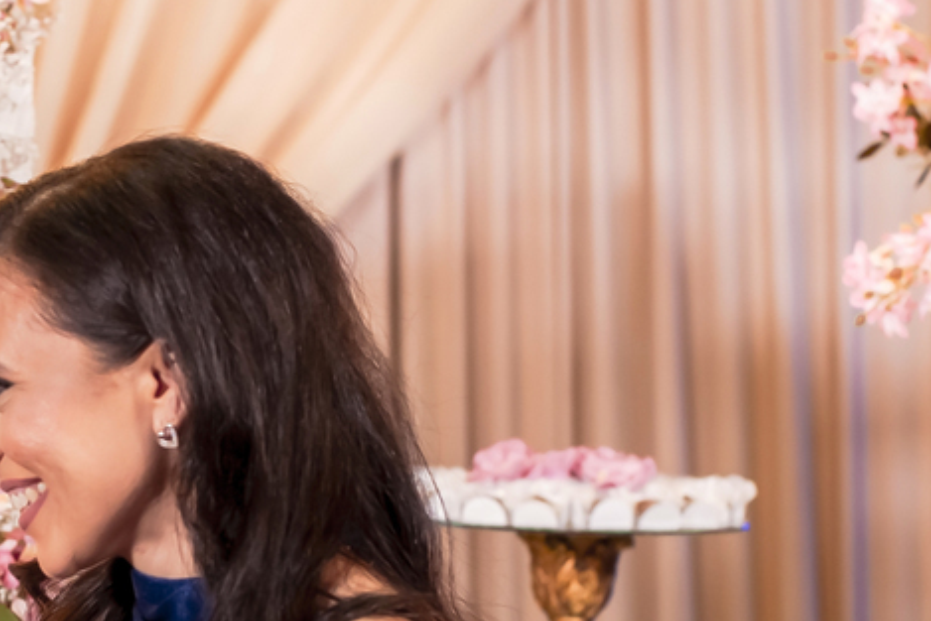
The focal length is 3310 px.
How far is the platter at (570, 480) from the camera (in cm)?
286.2
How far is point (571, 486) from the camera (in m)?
2.824
